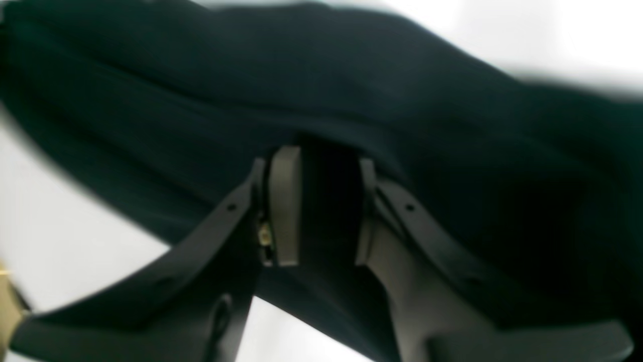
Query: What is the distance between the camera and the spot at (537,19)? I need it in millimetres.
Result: 147 millimetres
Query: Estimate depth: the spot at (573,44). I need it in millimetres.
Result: 144 millimetres
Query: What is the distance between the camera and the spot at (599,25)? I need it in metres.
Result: 0.141 metres
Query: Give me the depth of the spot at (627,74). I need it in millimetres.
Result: 140 millimetres
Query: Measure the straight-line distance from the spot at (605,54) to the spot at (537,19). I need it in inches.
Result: 1.5 inches
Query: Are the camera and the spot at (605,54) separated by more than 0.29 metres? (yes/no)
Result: no
